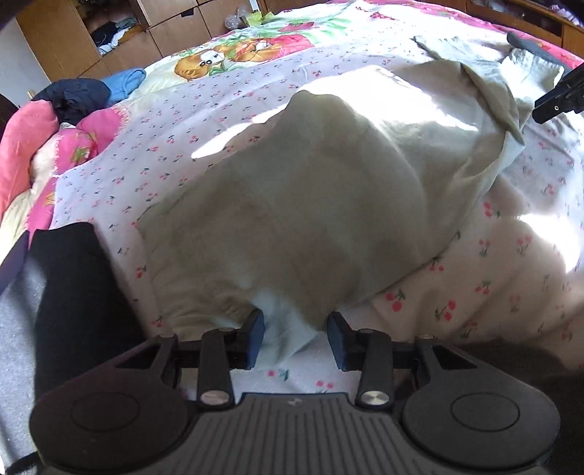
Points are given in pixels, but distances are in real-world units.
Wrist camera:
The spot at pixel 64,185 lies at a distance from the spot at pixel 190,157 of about 12.5 inches.
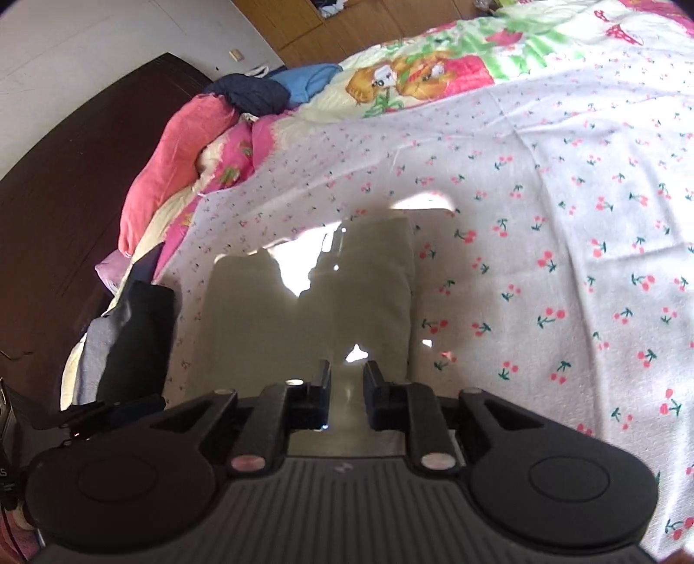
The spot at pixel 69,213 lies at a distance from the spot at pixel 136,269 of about 13.9 inches.
